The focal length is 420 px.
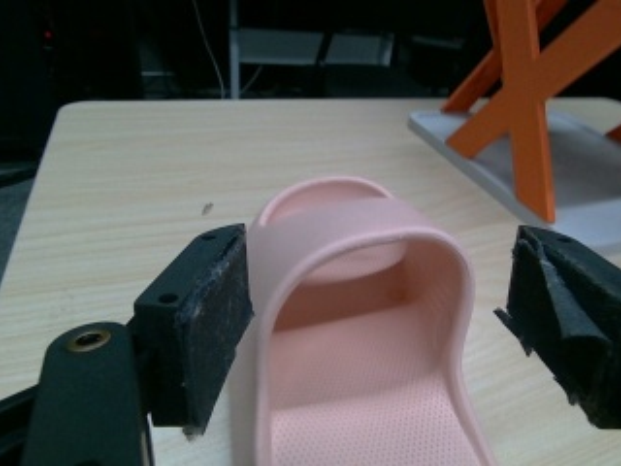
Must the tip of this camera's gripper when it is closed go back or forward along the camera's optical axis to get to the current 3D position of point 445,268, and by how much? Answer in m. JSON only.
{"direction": "forward", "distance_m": 0.063}

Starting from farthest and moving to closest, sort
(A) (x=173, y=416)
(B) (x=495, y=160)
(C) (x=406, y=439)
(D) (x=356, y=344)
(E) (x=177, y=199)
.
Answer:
(B) (x=495, y=160)
(E) (x=177, y=199)
(D) (x=356, y=344)
(C) (x=406, y=439)
(A) (x=173, y=416)

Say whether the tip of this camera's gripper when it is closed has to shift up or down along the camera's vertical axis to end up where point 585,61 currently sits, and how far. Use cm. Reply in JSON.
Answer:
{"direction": "up", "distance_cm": 12.2}

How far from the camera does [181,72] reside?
2185 mm

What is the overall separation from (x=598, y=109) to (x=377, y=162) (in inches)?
18.39

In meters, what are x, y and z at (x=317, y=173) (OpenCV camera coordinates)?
(0.007, -0.051, 0.366)

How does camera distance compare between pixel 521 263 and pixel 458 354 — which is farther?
pixel 458 354

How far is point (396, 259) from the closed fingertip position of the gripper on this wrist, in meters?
0.100

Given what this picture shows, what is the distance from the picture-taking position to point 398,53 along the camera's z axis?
7.246 feet

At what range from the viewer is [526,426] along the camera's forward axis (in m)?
0.185

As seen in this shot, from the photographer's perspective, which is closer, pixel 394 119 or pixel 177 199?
pixel 177 199

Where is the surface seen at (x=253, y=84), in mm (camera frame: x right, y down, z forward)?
(-289, -765, 2197)

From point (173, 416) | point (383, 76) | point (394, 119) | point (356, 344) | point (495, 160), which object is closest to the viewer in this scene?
point (173, 416)

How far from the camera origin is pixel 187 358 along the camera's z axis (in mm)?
70

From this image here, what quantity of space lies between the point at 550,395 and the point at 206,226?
0.226m

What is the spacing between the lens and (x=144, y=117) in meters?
0.432

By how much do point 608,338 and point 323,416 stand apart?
0.137 meters

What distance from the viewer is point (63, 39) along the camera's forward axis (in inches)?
71.23

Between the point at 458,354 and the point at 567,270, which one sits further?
the point at 458,354

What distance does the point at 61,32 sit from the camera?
1790 mm

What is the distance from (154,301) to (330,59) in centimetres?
204.7

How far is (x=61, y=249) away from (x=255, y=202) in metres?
0.126

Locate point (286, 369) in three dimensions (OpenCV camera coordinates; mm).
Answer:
(-11, 62, 193)

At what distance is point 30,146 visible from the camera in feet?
4.938

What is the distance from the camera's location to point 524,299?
0.089 m

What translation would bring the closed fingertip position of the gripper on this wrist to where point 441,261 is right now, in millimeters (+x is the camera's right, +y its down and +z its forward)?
(37, 5, 65)

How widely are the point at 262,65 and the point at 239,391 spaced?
7.140ft
